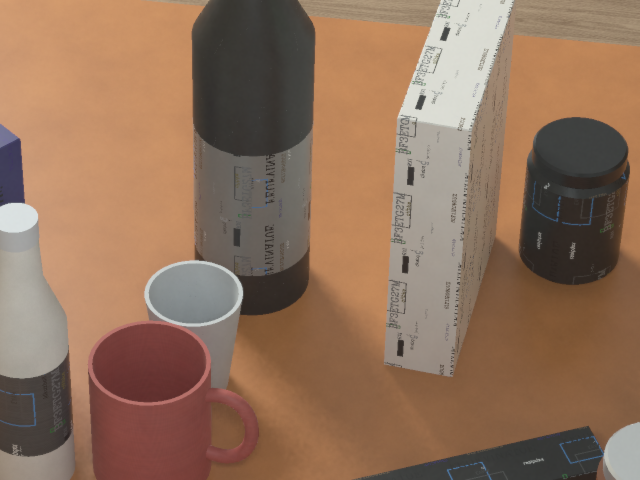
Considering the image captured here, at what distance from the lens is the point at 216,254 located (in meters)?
1.911

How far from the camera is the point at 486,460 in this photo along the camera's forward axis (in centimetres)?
177.7

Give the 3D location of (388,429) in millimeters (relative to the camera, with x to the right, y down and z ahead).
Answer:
(49, 137, 1852)

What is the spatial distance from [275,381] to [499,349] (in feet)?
0.562

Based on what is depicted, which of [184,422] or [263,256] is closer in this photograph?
[184,422]

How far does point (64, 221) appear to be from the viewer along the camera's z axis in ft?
6.620

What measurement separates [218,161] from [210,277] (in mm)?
84

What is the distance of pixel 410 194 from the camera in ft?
5.874

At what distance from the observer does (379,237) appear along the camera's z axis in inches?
79.21

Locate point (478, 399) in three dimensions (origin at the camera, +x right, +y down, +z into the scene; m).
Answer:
(0.116, 0.117, 1.877)

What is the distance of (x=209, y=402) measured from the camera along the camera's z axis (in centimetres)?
177.1

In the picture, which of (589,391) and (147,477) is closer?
(147,477)

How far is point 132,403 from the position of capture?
5.663 ft

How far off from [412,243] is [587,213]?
6.68 inches

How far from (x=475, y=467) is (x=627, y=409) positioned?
0.159 m

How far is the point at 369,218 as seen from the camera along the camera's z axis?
2.029 m
